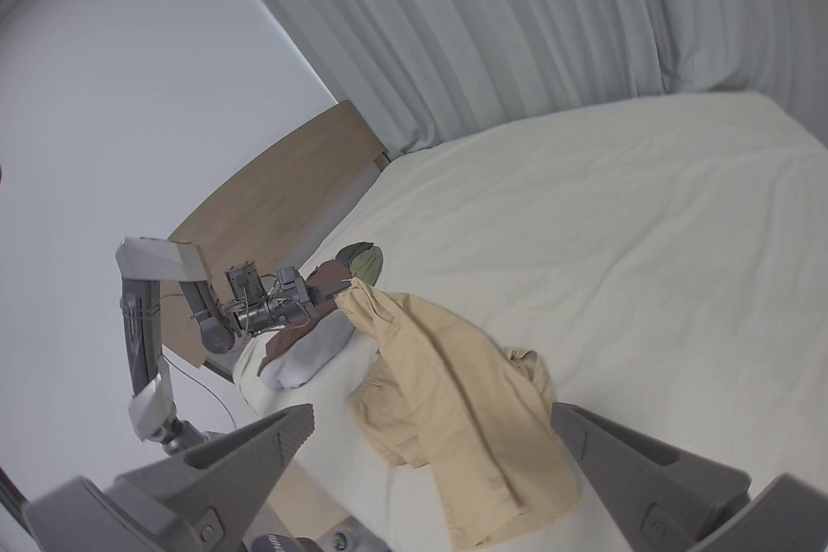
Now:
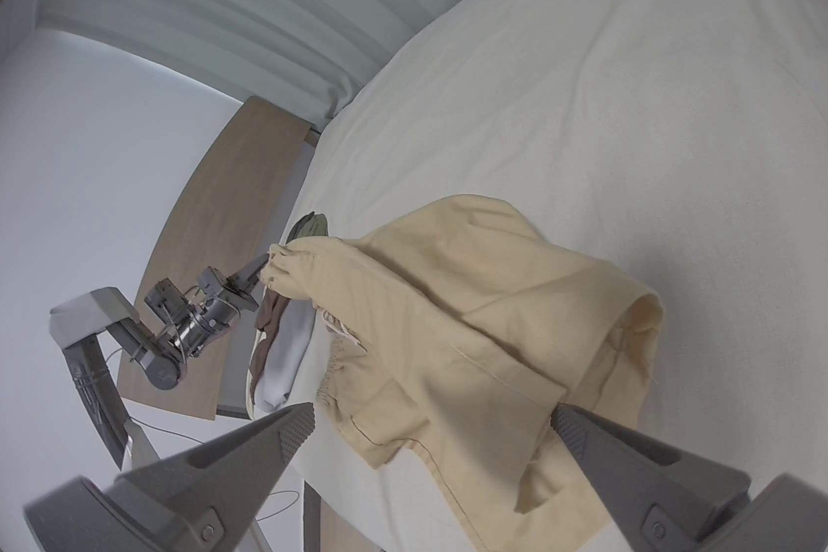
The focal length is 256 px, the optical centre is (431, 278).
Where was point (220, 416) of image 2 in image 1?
[205, 368]
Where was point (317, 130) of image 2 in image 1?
[388, 157]
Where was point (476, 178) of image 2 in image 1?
[520, 308]
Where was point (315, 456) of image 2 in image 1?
[322, 442]
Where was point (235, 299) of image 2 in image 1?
[310, 308]
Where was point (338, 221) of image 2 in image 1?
[395, 265]
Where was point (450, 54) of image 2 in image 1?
[532, 177]
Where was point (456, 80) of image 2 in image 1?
[530, 211]
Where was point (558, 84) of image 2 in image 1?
[594, 270]
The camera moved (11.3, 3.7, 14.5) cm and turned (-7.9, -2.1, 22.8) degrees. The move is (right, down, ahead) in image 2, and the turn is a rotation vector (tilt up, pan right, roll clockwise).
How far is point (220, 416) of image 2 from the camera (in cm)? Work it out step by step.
In image 1: (205, 368)
Lens distortion: too large to triangulate
Depth ≈ 70.3 cm
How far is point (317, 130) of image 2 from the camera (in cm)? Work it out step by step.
In image 1: (388, 157)
Lens distortion: too large to triangulate
Depth ≈ 124.9 cm
